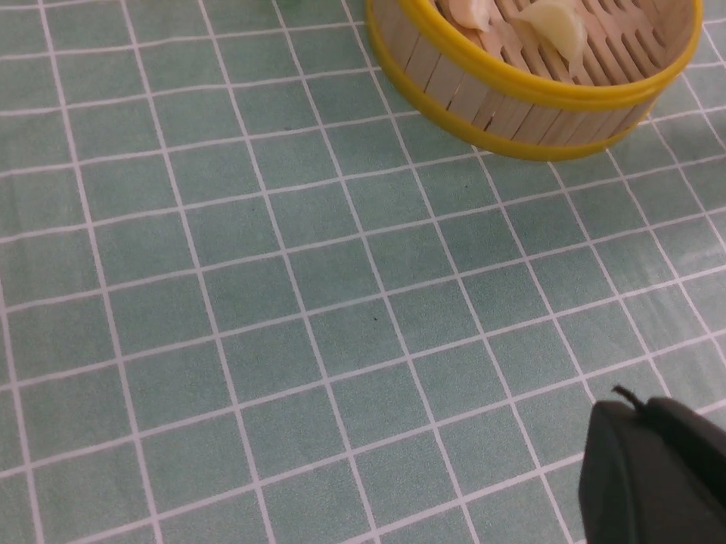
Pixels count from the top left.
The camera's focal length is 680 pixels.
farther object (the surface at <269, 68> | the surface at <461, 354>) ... the surface at <269, 68>
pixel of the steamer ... <532, 91>
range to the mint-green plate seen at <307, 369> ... not in this picture
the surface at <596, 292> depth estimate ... 0.425 m
